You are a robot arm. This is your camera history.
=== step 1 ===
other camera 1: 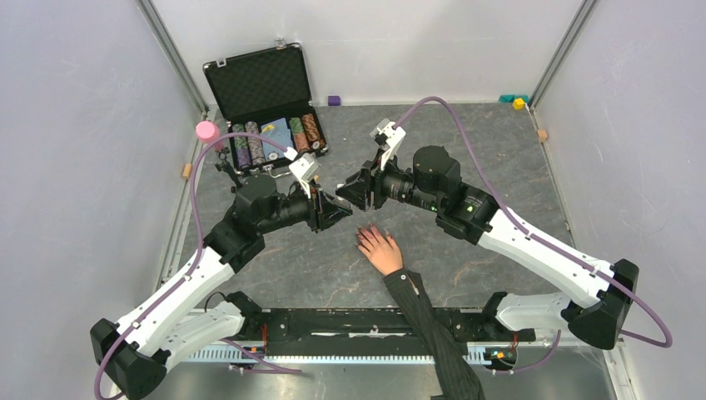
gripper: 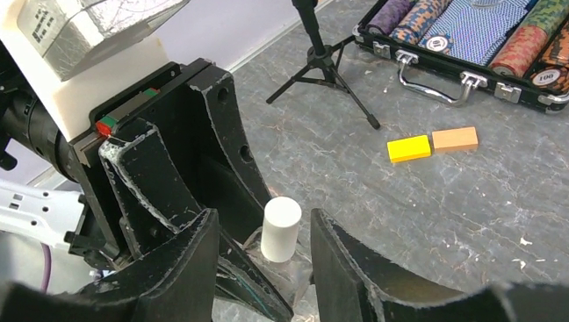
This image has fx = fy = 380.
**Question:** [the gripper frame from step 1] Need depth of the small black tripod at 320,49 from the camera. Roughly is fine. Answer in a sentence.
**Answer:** From the look of it, the small black tripod at 320,49 is 53 cm from the camera.

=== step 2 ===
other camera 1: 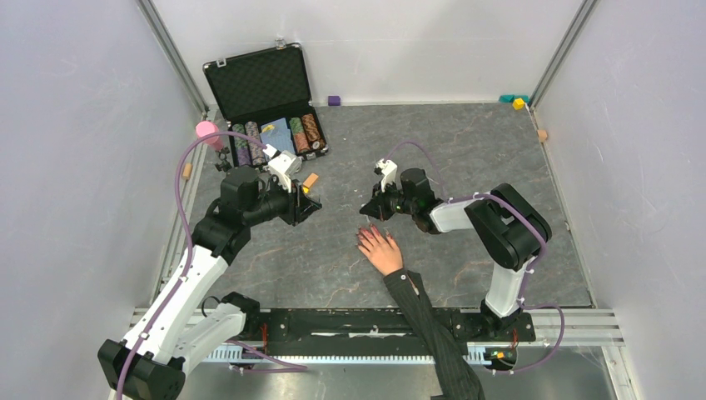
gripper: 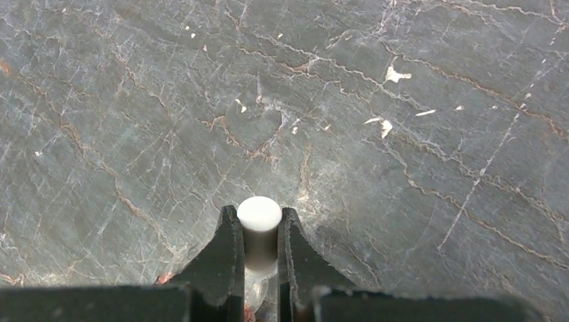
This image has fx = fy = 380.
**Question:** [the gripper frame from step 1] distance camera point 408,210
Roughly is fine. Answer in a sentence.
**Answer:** Looking through the camera, point 408,210 is about 47 cm away.

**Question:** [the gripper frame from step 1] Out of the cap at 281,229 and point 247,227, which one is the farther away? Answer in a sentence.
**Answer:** Between the cap at 281,229 and point 247,227, the object deeper in the scene is point 247,227.

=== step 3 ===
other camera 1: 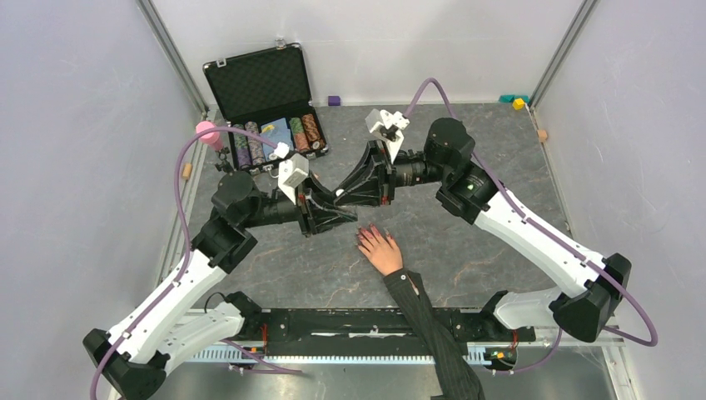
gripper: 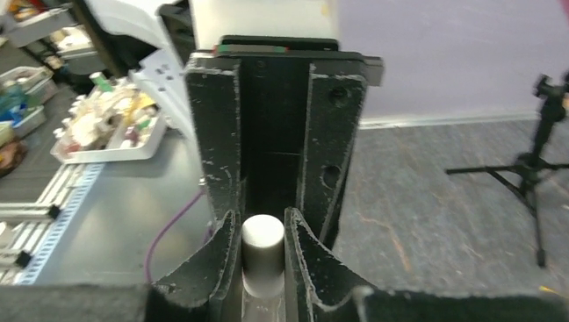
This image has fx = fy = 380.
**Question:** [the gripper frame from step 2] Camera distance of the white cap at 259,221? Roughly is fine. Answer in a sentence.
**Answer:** The white cap at 259,221 is at a depth of 12 cm.

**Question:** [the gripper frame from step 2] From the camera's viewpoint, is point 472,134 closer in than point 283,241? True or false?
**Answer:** False

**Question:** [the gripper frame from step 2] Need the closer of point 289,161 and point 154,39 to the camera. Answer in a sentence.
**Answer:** Of point 154,39 and point 289,161, the one nearer the lens is point 289,161.

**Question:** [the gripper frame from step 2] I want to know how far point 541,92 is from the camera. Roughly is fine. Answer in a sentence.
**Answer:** The depth at point 541,92 is 15 cm.

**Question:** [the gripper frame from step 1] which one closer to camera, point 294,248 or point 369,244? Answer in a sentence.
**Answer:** In the comparison between point 294,248 and point 369,244, the closer to the camera is point 294,248.

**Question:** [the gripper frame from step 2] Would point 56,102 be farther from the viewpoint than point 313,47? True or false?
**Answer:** True

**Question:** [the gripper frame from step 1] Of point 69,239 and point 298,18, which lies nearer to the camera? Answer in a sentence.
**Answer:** In the depth comparison of point 69,239 and point 298,18, the closer one is point 69,239.

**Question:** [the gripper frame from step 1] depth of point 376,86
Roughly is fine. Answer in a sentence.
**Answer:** Point 376,86 appears at a camera distance of 57 cm.

